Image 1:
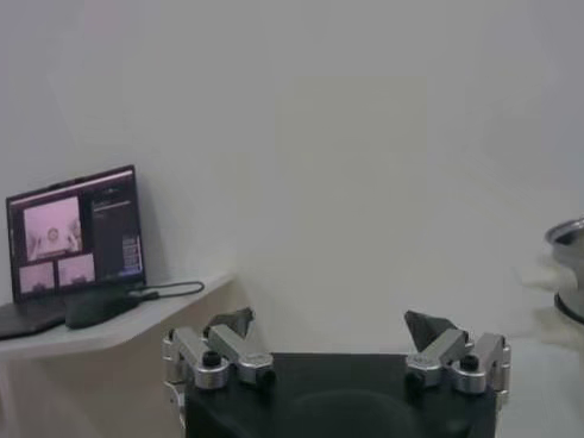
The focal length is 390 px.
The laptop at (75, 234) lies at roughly 912 millimeters from the camera.
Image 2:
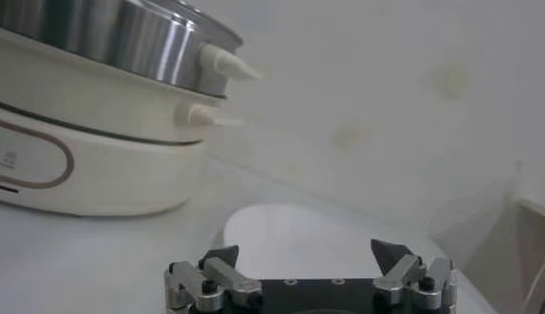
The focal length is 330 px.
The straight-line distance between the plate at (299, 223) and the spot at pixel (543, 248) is 537 millimeters.
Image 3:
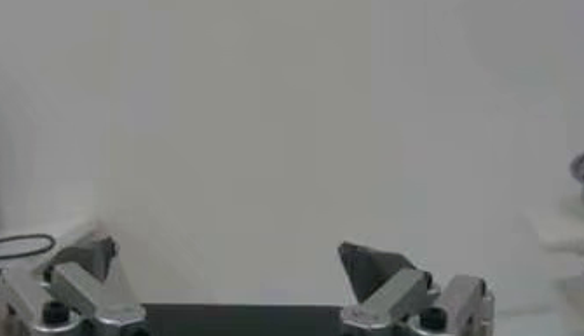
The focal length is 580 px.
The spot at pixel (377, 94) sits 722 millimeters from the camera.
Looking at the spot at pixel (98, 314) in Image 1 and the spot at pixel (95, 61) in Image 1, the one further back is the spot at pixel (95, 61) in Image 1.
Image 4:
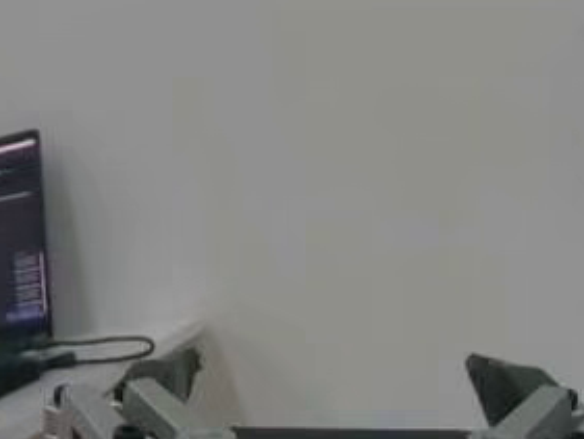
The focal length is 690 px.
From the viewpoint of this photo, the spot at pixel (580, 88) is 676 millimeters away.
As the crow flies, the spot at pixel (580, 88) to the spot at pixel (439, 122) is 145 millimeters.
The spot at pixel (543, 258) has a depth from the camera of 698 millimeters.
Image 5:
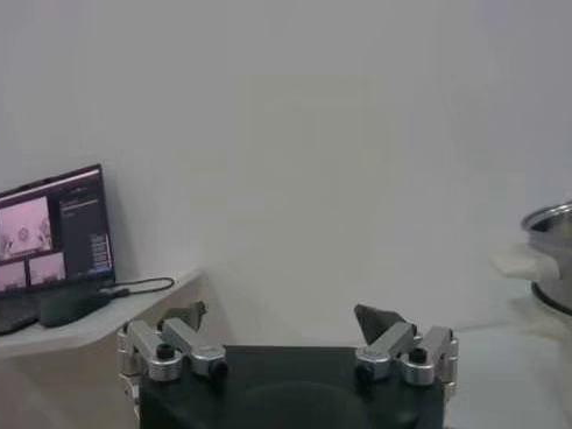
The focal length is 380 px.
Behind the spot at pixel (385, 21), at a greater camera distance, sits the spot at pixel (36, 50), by 168 millimeters.
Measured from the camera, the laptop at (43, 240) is 853 millimeters away.
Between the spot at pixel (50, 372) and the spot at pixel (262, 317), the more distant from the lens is the spot at pixel (50, 372).
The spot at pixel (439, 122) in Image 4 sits 725 millimeters from the camera.
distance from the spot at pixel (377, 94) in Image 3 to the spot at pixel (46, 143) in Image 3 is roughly 461 millimeters
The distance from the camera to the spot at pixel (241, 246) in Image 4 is 806 millimeters.
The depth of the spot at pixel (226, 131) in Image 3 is 750 millimeters.
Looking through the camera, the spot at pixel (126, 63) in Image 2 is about 291 millimeters away.
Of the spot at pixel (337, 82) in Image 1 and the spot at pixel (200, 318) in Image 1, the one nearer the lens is the spot at pixel (337, 82) in Image 1.
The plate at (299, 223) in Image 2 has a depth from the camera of 465 millimeters.
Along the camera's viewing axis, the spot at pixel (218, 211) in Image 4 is 813 millimeters out.
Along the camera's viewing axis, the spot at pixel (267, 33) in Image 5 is 742 millimeters out.
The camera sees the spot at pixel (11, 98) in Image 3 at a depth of 779 millimeters.
